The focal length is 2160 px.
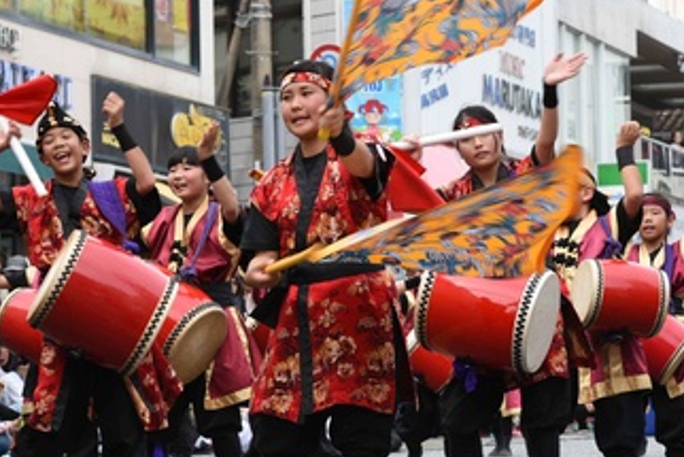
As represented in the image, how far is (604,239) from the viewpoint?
9022mm

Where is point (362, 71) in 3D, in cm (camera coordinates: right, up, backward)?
(6, 44, -611)

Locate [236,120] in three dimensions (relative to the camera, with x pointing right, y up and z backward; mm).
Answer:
(-1659, 1710, -34038)

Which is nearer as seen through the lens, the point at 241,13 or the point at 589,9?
the point at 241,13

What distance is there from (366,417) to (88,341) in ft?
5.05

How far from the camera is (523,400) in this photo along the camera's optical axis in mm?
8170

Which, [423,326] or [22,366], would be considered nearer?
[423,326]

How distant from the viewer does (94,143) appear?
23.6 m

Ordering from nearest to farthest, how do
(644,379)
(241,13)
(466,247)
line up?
(466,247) → (644,379) → (241,13)

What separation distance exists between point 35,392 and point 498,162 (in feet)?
6.67

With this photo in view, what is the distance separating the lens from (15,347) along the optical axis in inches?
362

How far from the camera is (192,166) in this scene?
9.49 m

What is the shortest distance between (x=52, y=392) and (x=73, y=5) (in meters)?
15.9

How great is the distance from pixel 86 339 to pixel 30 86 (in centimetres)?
105

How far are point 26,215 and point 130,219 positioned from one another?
414mm

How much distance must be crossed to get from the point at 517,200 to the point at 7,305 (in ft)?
11.8

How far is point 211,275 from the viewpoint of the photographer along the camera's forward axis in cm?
951

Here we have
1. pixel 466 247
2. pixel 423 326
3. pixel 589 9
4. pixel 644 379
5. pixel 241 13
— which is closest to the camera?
pixel 466 247

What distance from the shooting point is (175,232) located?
9.50 meters

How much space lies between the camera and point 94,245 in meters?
7.66

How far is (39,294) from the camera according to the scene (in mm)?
7660

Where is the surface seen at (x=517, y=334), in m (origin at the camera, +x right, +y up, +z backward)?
(0.62, -0.38, -7.67)

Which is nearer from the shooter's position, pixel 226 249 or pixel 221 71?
pixel 226 249
